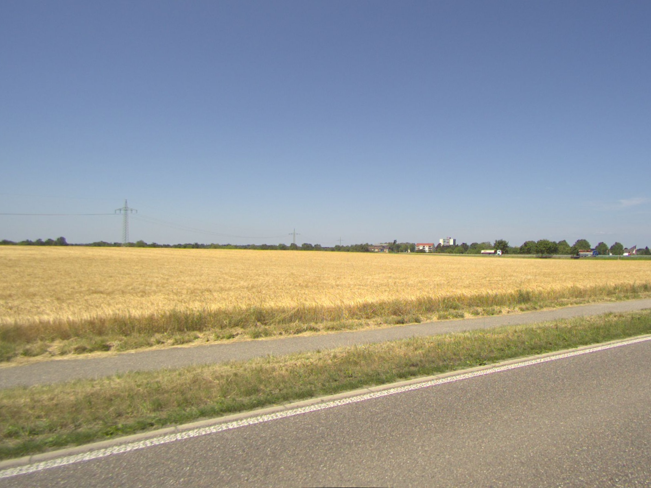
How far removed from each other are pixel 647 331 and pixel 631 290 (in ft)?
47.5

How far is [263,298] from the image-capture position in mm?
12573

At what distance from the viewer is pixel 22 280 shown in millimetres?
19098

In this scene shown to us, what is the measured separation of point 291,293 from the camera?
44.5 feet

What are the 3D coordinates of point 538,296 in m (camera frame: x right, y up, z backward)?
(9.25, -2.19, -16.88)

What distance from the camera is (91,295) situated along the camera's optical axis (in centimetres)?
1198

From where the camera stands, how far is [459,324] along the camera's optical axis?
412 inches

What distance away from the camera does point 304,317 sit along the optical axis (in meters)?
12.0

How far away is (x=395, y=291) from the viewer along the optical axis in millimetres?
13899

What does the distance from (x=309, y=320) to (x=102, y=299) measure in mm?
5665

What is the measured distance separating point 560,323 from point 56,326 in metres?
11.1

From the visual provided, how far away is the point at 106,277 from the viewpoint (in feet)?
71.0

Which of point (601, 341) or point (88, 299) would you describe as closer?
point (601, 341)

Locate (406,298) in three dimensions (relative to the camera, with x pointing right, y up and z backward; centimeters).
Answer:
(287, -187, -1405)

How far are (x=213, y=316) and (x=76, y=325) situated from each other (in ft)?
9.94

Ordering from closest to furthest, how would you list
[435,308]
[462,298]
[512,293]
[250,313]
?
[250,313]
[435,308]
[462,298]
[512,293]

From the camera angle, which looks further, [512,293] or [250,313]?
[512,293]

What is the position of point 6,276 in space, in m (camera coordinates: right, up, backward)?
(-16.21, -1.59, -21.43)

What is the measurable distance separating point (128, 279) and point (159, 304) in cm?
1199

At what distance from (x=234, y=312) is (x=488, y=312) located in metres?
8.24

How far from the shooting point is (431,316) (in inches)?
490

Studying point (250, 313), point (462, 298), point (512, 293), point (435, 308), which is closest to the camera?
point (250, 313)

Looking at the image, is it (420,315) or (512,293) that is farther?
(512,293)
